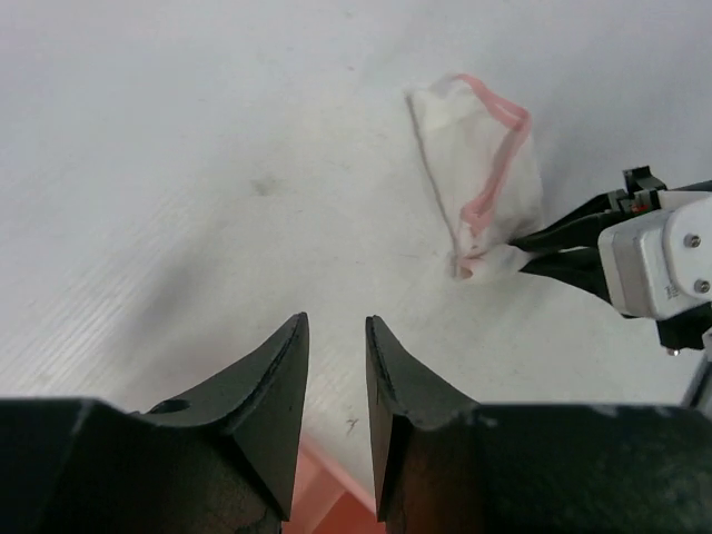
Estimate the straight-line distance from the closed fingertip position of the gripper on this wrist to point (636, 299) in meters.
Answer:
0.132

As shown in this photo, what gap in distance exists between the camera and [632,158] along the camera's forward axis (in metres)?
0.425

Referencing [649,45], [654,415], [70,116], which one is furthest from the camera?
[649,45]

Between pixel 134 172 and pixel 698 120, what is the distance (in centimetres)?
55.5

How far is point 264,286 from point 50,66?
0.171 m

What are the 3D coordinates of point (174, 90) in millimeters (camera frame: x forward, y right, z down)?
(264, -109, -110)

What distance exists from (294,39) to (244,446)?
29.5cm

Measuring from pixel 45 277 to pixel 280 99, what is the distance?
176 millimetres

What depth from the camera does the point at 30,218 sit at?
0.234 m

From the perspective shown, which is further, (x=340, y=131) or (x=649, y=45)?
(x=649, y=45)

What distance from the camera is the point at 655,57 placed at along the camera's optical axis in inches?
17.42

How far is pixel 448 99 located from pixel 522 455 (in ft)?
1.150

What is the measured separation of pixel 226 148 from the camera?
0.275 metres

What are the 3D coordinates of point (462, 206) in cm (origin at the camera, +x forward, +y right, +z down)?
(34.4, 8.5, -5.2)

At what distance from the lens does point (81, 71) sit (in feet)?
0.803

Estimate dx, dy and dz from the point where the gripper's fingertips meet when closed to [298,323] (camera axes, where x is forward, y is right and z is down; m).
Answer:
(-0.018, -0.011, -0.002)

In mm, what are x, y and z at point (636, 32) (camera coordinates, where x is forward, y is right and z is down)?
(432, 283, -239)

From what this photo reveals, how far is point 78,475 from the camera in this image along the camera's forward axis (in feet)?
0.105

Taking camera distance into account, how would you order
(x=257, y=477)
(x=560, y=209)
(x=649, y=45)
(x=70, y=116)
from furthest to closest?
1. (x=649, y=45)
2. (x=560, y=209)
3. (x=70, y=116)
4. (x=257, y=477)

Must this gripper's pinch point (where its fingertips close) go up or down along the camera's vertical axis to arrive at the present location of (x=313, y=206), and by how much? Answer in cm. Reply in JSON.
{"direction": "up", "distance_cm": 6.2}

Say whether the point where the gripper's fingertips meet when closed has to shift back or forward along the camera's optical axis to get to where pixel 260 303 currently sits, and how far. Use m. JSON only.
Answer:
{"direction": "forward", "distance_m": 0.132}

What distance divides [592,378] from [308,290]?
0.927 feet

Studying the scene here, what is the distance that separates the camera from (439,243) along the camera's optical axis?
0.336 m

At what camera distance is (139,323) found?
0.831 feet

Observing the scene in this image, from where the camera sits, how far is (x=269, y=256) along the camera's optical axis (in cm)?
28.5

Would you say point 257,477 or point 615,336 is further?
point 615,336

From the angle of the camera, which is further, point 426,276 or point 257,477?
point 426,276
